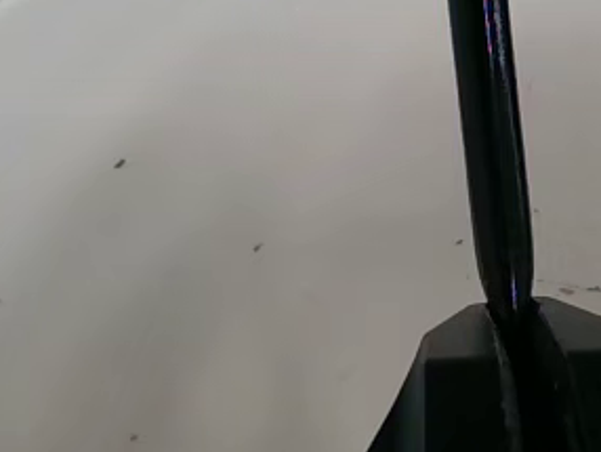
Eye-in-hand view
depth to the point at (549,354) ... 7.7 centimetres
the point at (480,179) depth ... 9.2 centimetres
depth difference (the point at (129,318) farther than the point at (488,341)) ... 18.7 centimetres
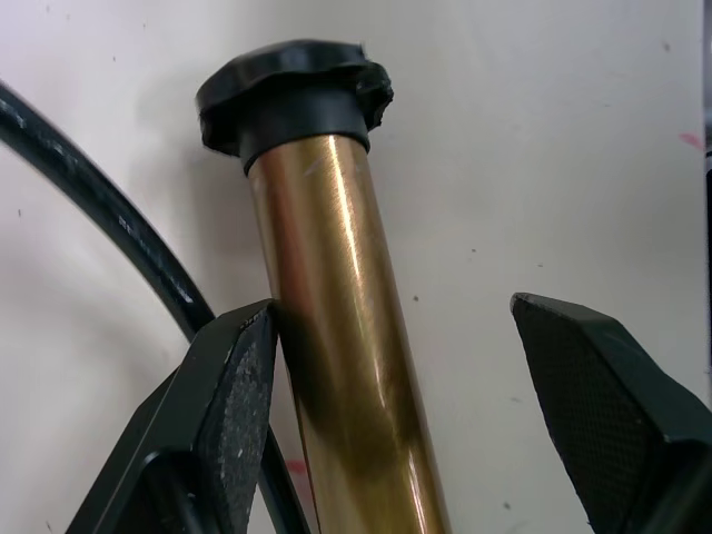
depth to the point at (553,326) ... 8.1 centimetres
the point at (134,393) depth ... 10.6 centimetres
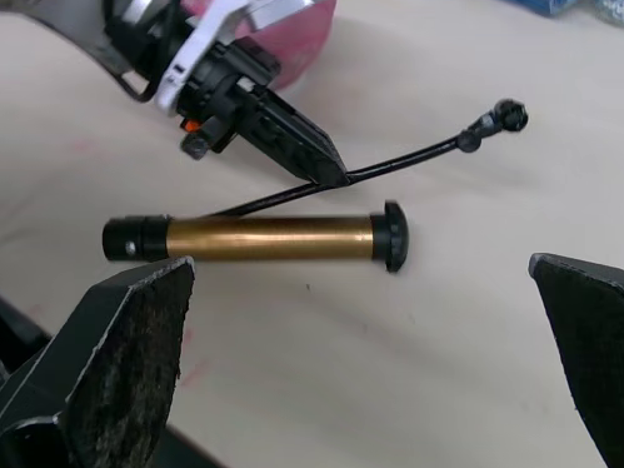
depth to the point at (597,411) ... 7.9 centimetres
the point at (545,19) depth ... 56.1 centimetres
